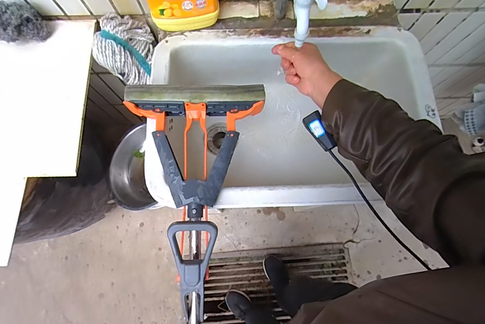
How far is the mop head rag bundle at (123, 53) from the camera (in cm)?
66.4
